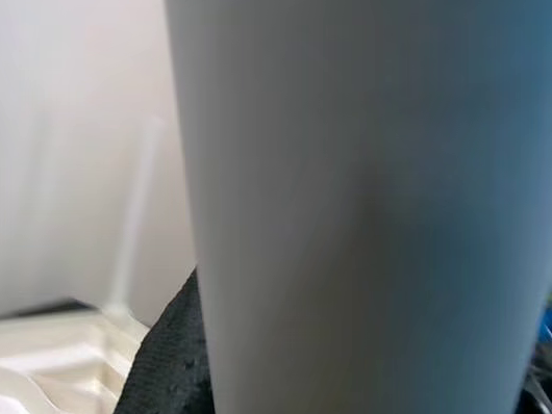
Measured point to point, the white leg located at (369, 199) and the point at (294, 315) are 0.8 in apart.
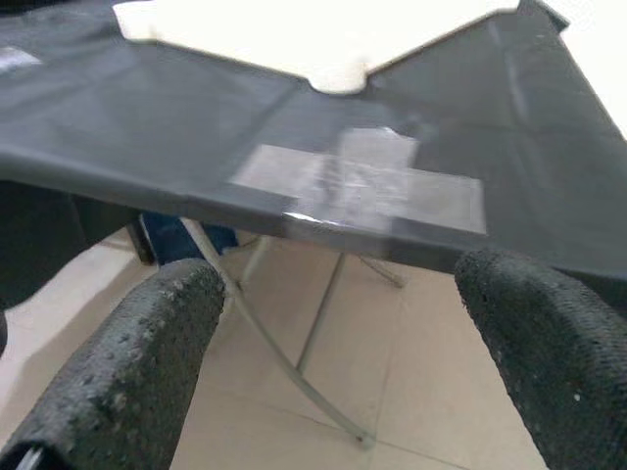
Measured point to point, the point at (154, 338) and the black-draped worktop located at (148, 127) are 11.2 in apart.
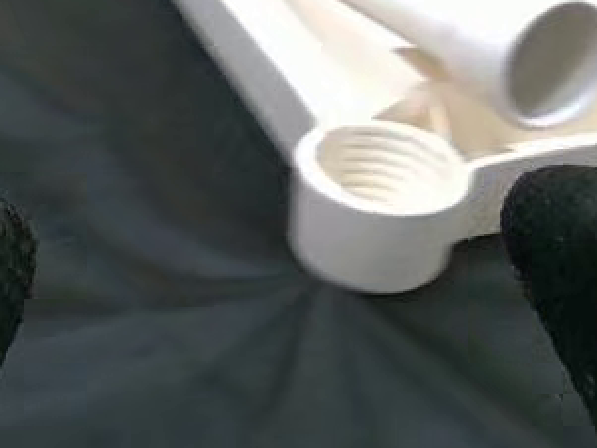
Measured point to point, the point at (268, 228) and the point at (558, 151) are 3.9 in apart.
